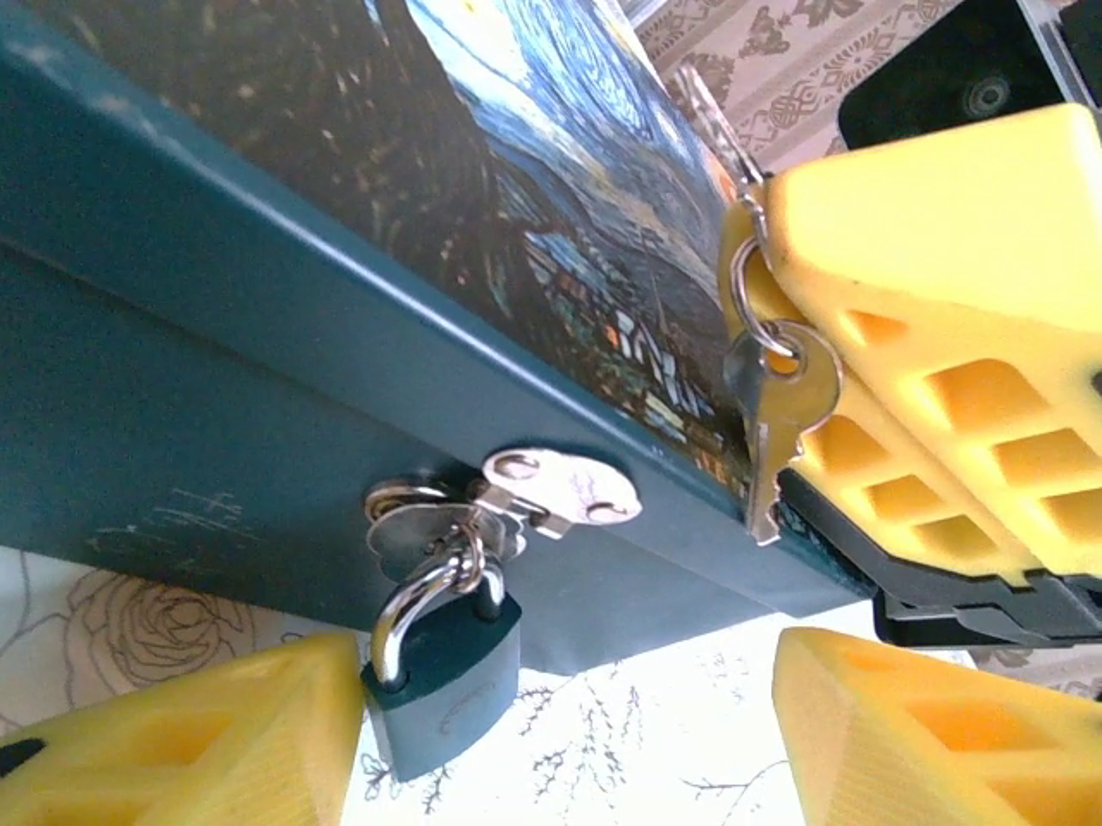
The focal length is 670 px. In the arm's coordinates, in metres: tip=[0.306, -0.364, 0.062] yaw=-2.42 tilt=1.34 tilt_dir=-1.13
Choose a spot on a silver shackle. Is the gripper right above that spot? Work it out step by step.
Silver shackle: at (412, 603)
Going straight down, the gripper lands at: (506, 683)
Offset right in the image ≈ -0.022 m
Offset up in the image ≈ 0.004 m
Image right, in the arm's axes = (cos(yaw), sin(yaw)) = (cos(-2.42), sin(-2.42)) = (-0.751, -0.661)
Image up, in the arm's axes = (-sin(yaw), cos(yaw)) = (0.661, -0.751)
Move = offset right · image right + offset up · image up = -0.022 · (-0.751, -0.661) + 0.004 · (0.661, -0.751) = (0.019, 0.012) m
New position = tip + move = (0.306, -0.364) + (0.019, 0.012) = (0.325, -0.352) m
Length of the move = √(0.019² + 0.012²) = 0.022 m
Lined up (within 0.02 m)? 0.022 ≥ 0.02, so no
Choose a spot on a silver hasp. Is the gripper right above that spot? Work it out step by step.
Silver hasp: at (560, 484)
Going straight down, the gripper lands at: (506, 683)
Offset right in the image ≈ -0.023 m (measured in the arm's xy plane; from this camera angle, the point appears right of the landing spot)
Offset up in the image ≈ 0.008 m
Image right, in the arm's axes = (cos(yaw), sin(yaw)) = (cos(-2.42), sin(-2.42)) = (-0.751, -0.661)
Image up, in the arm's axes = (-sin(yaw), cos(yaw)) = (0.661, -0.751)
Move = offset right · image right + offset up · image up = -0.023 · (-0.751, -0.661) + 0.008 · (0.661, -0.751) = (0.023, 0.009) m
New position = tip + move = (0.306, -0.364) + (0.023, 0.009) = (0.329, -0.355) m
Length of the move = √(0.023² + 0.009²) = 0.025 m
Lined up (within 0.02 m)? 0.025 ≥ 0.02, so no
